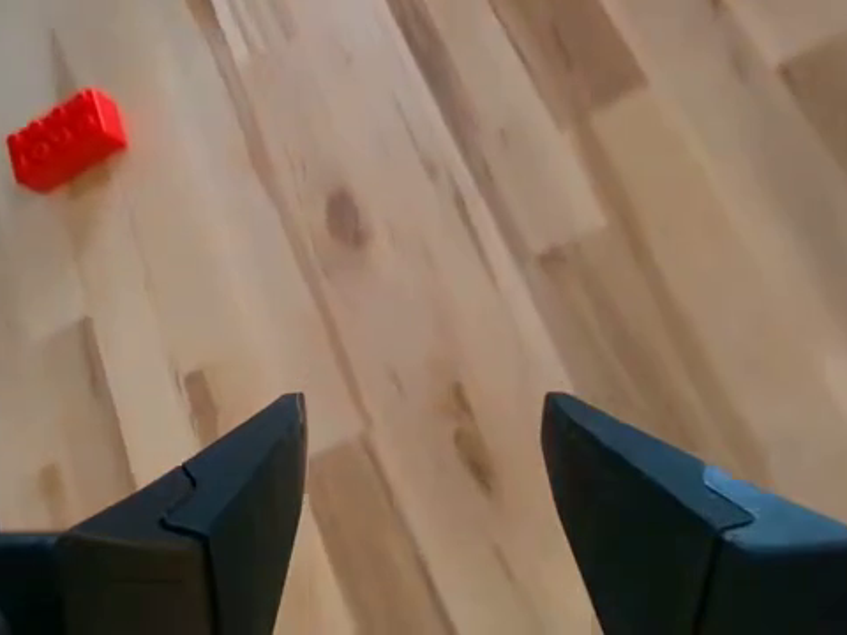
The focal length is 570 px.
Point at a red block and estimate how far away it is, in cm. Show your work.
Pixel: (76, 134)
Edge pixels: (14, 173), (118, 109)
Apparent size = √((118 - 14)² + (173 - 109)²) = 122 px
True size ≈ 6.8 cm
Distance = focal length · true size / apparent size = 570 · 6.8 / 122 = 31.8 cm
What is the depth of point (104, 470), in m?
0.301
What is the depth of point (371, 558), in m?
0.256
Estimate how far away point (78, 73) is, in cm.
34.7
